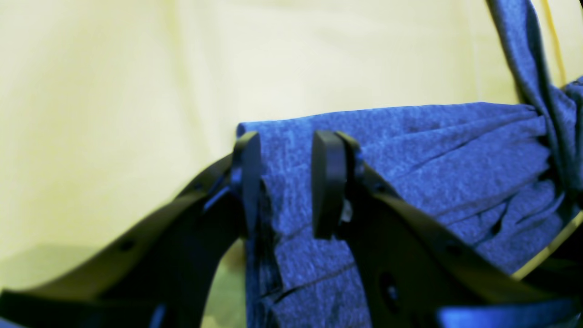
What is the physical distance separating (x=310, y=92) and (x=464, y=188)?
16.6cm

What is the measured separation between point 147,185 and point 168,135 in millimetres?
29

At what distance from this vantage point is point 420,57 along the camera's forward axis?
0.22 metres

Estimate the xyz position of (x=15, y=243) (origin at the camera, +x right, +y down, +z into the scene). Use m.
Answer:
(-0.131, 0.036, 0.112)

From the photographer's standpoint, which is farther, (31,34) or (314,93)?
(314,93)

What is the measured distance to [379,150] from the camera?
0.19m

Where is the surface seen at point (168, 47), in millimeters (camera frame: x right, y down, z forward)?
(-72, -67, 139)

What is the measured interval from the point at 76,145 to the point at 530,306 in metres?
0.17

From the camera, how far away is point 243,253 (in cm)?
15.3

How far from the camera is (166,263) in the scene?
2.45 inches

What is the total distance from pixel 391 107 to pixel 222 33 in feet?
0.45

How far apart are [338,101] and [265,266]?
125 millimetres

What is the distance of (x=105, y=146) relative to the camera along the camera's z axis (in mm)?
127

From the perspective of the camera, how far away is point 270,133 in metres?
0.15

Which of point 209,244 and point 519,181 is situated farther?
point 519,181

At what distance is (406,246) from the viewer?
0.07 m

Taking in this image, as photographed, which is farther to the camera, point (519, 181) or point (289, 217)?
point (519, 181)

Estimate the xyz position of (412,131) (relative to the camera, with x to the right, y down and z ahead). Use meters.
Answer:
(0.099, -0.030, 0.211)

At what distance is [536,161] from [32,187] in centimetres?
42.6

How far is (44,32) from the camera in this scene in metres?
0.12

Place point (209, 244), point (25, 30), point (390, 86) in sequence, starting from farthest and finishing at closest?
1. point (390, 86)
2. point (25, 30)
3. point (209, 244)

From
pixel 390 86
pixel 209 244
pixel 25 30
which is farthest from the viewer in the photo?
pixel 390 86

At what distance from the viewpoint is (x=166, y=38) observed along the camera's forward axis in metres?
0.14
